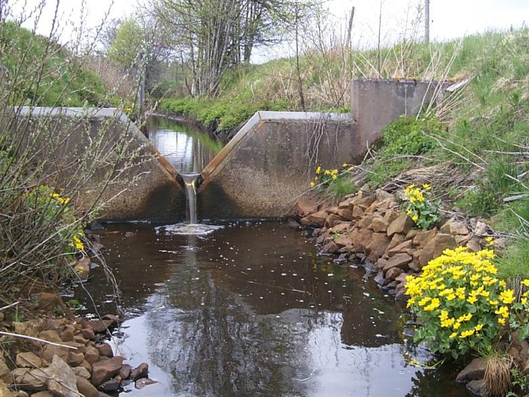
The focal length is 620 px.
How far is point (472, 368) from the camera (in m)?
4.445
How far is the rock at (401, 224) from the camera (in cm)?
706.2
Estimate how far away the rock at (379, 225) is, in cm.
734.0
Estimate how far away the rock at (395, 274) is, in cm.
652.7
